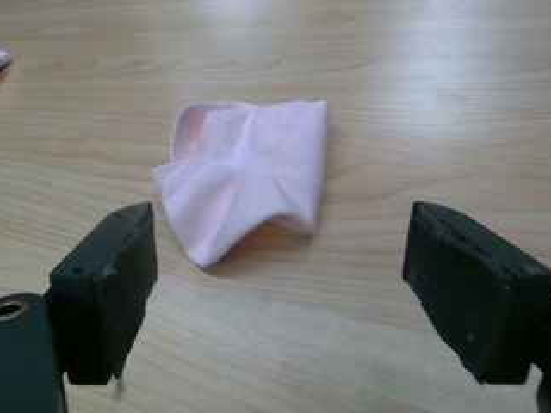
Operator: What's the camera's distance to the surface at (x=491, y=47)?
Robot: 0.25 meters
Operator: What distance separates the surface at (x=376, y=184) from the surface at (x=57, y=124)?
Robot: 0.23 meters
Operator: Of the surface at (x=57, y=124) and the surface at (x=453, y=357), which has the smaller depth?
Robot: The surface at (x=453, y=357)
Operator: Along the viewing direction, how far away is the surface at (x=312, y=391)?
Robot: 0.14 meters
